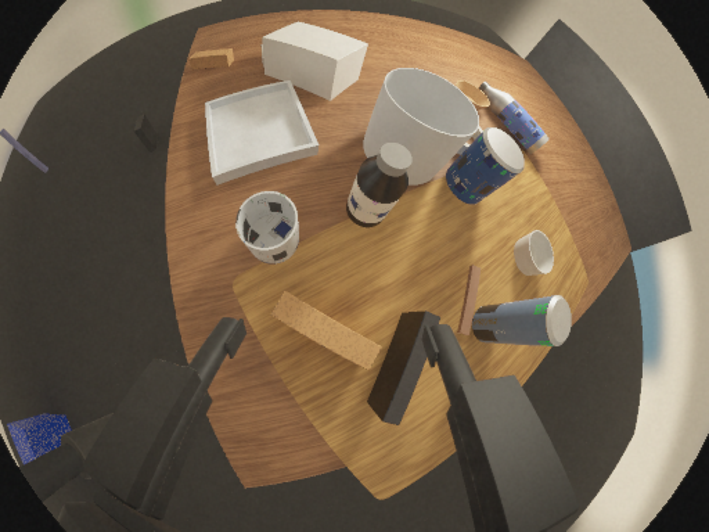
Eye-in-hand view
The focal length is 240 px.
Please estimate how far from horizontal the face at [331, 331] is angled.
approx. 0 degrees
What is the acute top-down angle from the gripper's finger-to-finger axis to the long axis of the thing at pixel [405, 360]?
approx. 69 degrees
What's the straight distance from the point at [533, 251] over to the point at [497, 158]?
approx. 0.216m
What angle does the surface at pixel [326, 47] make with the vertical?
approx. 89 degrees
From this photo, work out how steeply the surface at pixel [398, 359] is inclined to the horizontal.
approx. 90 degrees
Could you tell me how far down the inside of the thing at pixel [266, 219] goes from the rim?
approx. 0.053m
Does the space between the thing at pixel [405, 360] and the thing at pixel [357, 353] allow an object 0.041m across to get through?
no
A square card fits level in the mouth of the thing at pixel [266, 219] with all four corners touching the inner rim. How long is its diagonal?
approx. 0.058m
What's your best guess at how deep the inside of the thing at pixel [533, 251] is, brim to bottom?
approx. 0.036m
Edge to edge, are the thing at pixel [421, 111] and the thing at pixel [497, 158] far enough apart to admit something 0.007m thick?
yes
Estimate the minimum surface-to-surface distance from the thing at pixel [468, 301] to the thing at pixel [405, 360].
approx. 0.067m
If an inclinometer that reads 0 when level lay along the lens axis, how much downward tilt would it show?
approx. 74 degrees
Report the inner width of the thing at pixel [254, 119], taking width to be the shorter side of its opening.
approx. 0.132m
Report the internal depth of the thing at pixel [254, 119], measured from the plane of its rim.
approx. 0.015m
